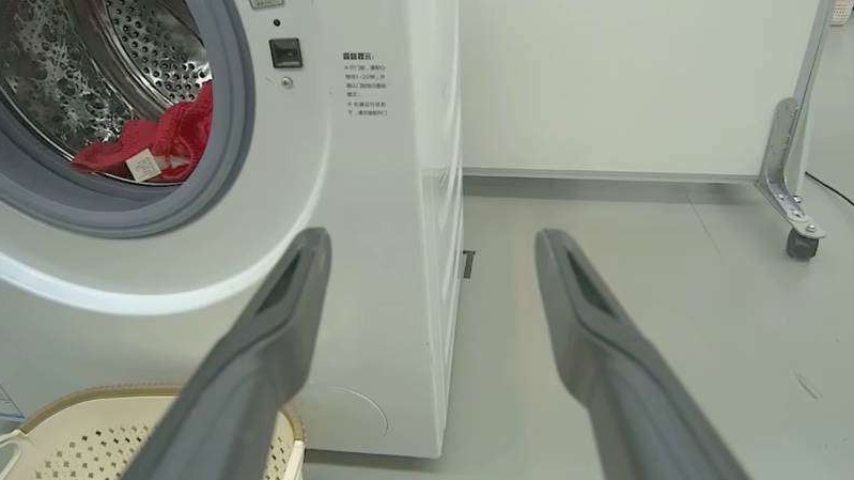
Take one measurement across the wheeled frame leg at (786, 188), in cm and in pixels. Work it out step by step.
Physical size ≈ 24.1 cm
Endpoints: (773, 118), (800, 258)
Size in the image = √((800 − 773)² + (258 − 118)²) = 143 px
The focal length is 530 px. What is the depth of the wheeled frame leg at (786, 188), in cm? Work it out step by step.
Depth = focal length × physical size ÷ size in the image = 530 × 24.1 ÷ 143 = 89.3 cm
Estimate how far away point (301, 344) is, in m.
0.083
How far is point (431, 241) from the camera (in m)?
0.431
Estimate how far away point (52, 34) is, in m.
0.605
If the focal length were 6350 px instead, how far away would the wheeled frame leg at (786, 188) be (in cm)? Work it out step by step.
Depth = focal length × physical size ÷ size in the image = 6350 × 24.1 ÷ 143 = 1070.2 cm
